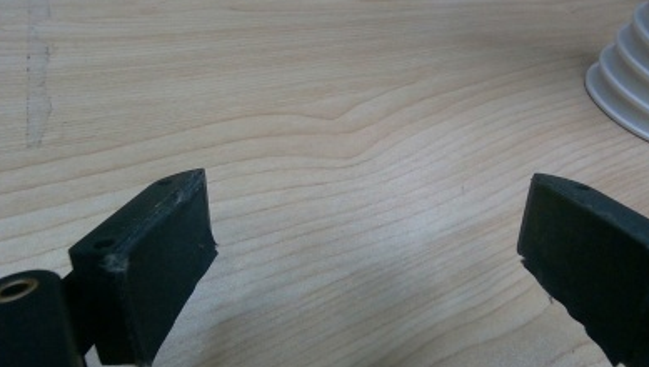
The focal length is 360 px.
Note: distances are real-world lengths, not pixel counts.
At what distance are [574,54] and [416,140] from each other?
15.9 centimetres

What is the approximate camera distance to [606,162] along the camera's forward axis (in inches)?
6.79

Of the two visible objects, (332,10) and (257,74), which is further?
(332,10)

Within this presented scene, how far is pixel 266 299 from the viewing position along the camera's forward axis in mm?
116

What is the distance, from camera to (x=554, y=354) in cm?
11.4

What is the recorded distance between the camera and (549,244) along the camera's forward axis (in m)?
0.083

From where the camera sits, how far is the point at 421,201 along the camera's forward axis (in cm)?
14.6

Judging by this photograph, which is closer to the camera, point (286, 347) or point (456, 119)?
point (286, 347)

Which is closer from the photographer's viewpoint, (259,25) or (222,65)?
(222,65)

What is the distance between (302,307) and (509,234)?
8.6 centimetres

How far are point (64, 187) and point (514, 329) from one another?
0.165 m

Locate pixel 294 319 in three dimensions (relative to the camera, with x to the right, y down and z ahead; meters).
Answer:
(-0.009, 0.042, 0.113)

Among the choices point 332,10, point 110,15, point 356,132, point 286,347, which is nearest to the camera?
point 286,347

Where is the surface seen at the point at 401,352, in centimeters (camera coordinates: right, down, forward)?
(2.3, 5.2, 11.0)

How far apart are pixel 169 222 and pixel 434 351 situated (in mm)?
87

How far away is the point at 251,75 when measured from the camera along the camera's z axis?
18.4cm

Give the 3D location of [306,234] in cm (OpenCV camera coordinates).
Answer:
(-0.7, 1.8, 13.1)

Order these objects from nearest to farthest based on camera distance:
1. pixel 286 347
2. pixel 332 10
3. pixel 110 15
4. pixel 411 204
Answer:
1. pixel 286 347
2. pixel 411 204
3. pixel 110 15
4. pixel 332 10

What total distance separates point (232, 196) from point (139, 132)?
0.052 meters

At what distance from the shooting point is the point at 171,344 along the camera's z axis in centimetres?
10.5

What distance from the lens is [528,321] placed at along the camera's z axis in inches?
4.72

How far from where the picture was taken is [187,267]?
0.082 meters

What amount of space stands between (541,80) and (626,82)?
40mm
